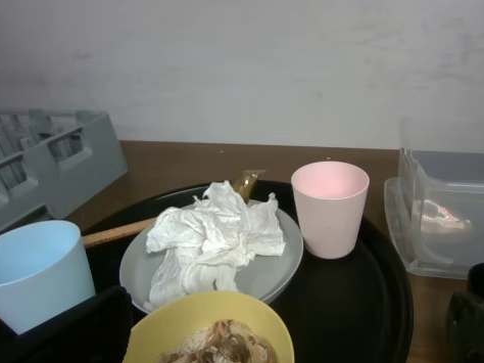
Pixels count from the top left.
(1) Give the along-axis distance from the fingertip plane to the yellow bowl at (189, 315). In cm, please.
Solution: ~11.7 centimeters.
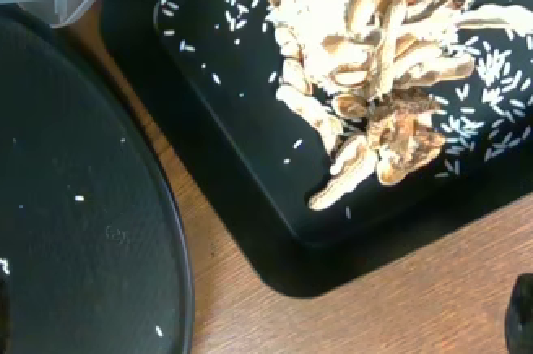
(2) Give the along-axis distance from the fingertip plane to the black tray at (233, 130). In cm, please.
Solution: ~19.4 centimeters.
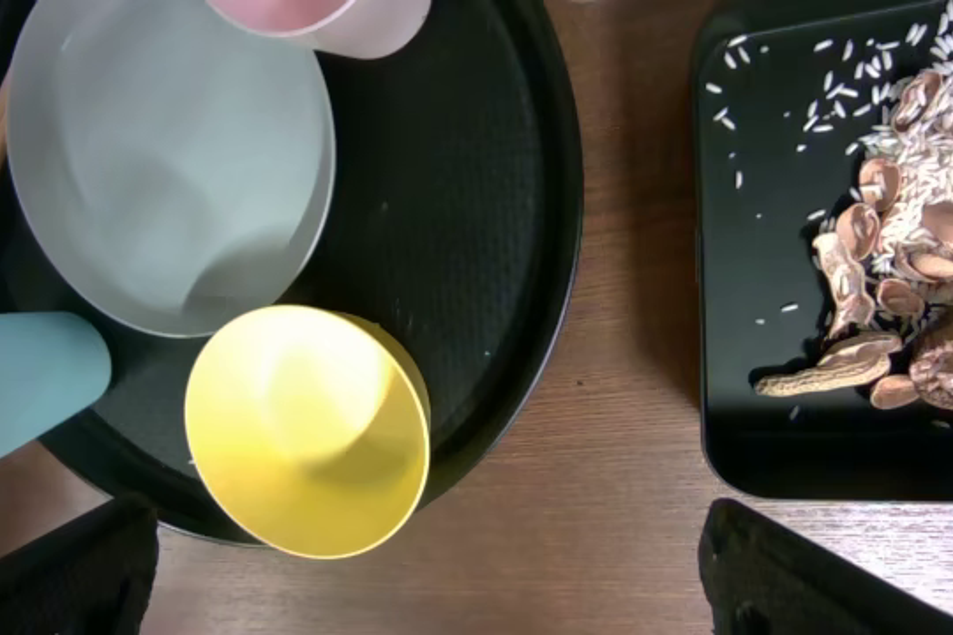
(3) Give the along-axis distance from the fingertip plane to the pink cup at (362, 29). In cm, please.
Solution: ~15.7 centimeters.
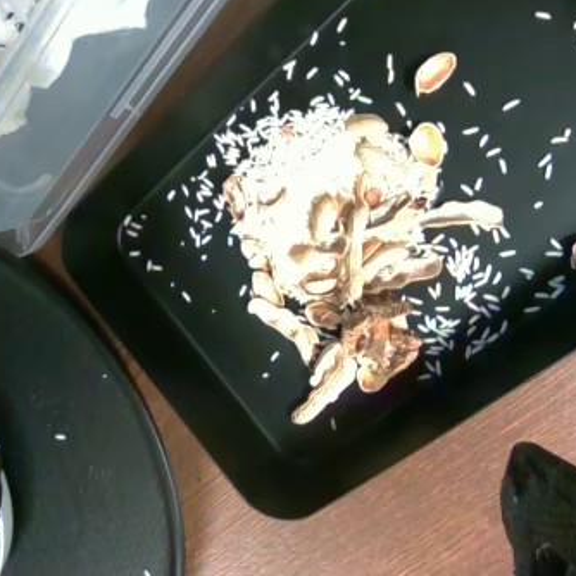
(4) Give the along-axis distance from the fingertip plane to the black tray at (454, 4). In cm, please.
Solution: ~19.9 centimeters.
